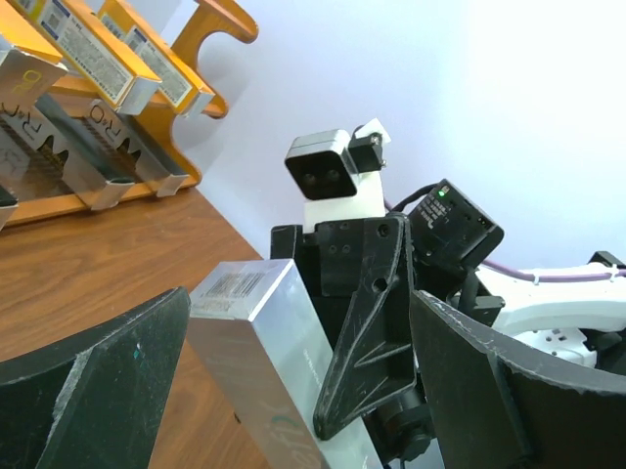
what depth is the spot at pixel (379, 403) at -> 20.0 cm
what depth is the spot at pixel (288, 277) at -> 15.6 cm
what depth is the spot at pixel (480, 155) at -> 67.7 cm
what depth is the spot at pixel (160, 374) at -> 12.2 cm
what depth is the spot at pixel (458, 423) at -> 9.9 cm
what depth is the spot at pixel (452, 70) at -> 66.1 cm
